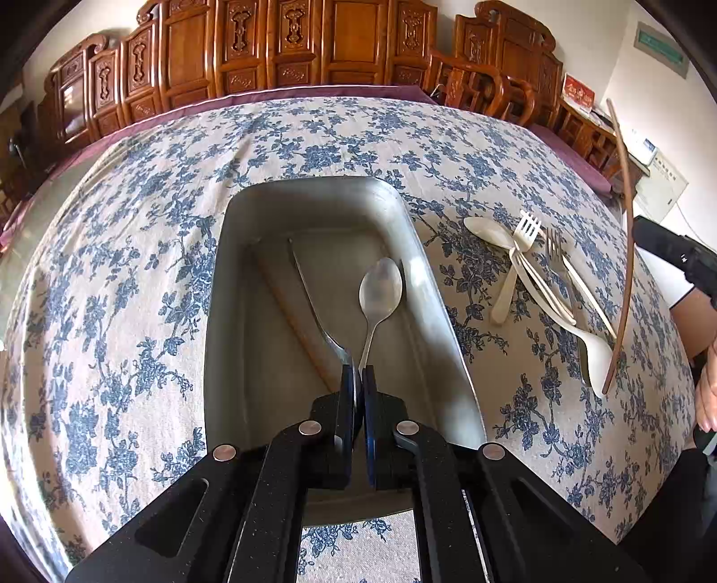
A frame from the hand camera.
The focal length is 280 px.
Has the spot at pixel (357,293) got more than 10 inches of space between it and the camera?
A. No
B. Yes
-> A.
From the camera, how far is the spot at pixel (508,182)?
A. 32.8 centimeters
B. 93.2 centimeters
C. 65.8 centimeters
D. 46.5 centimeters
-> A.
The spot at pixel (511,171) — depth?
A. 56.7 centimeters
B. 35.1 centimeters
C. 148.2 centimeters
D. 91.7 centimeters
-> B.
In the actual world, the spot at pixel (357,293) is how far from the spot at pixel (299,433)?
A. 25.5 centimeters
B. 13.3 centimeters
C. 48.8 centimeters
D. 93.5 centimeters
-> B.
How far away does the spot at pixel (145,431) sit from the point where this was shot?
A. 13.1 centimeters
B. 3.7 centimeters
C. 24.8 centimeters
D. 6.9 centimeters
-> A.
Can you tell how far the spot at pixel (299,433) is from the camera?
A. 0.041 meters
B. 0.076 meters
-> B.
